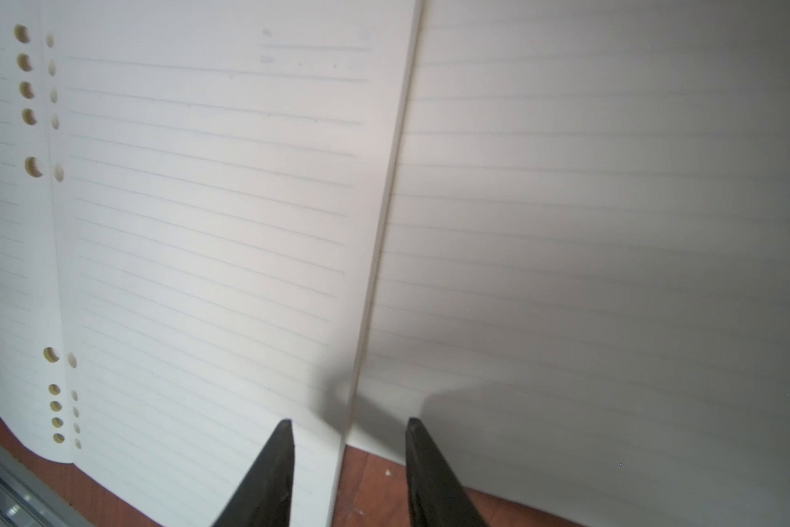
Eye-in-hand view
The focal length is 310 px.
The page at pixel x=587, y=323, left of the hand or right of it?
Pretty sure it's right.

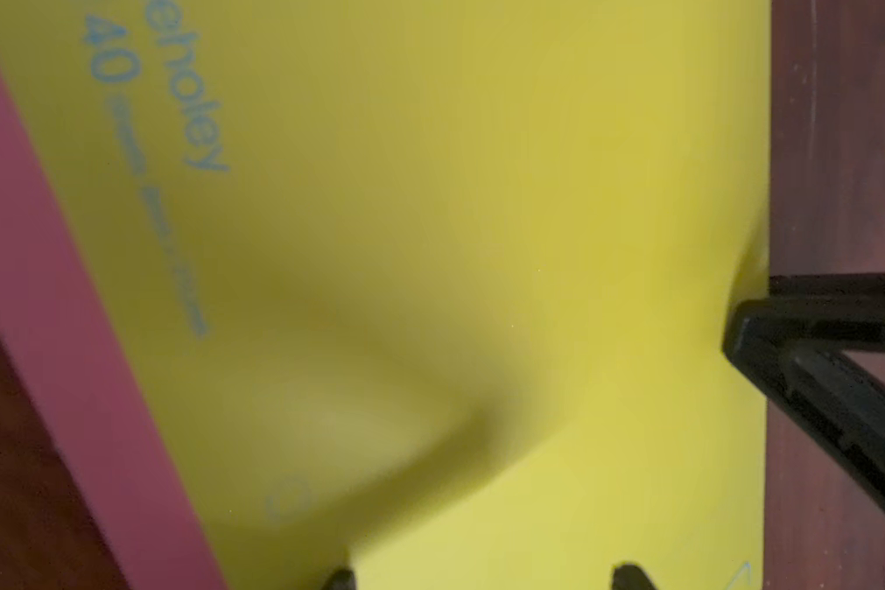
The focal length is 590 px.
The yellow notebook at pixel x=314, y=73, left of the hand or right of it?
Pretty sure it's left.

